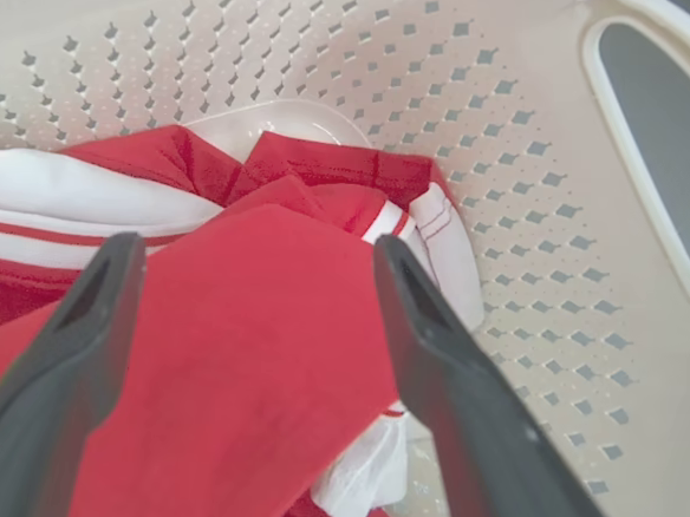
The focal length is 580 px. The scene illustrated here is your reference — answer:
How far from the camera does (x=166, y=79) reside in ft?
0.706

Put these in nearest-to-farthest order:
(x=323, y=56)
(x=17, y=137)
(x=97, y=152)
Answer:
(x=17, y=137)
(x=97, y=152)
(x=323, y=56)

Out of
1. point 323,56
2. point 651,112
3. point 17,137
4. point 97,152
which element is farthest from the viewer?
point 651,112

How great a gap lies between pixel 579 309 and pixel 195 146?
166 millimetres

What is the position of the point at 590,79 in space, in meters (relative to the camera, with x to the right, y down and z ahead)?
(0.079, -0.059, 0.200)

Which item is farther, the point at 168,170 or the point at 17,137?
the point at 168,170

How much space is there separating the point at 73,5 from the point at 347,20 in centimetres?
11.4

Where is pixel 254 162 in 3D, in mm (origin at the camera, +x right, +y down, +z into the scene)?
(-40, -43, 252)

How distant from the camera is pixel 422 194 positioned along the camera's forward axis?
10.45 inches

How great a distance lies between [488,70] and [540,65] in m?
0.020

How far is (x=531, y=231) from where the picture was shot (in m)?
0.246

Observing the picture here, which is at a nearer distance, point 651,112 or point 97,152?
point 97,152

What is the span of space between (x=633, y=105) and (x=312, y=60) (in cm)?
25.2

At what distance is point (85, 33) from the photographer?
167 millimetres

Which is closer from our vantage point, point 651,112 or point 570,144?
point 570,144

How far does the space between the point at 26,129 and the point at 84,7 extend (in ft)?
0.183

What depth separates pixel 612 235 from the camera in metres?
0.218

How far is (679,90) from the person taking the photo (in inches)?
16.53

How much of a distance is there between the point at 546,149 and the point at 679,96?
258mm

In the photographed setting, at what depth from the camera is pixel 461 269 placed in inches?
10.76

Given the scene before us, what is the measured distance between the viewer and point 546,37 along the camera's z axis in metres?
0.203

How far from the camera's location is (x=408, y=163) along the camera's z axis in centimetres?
26.5

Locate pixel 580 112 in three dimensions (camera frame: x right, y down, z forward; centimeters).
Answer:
(7.9, -5.0, 20.8)
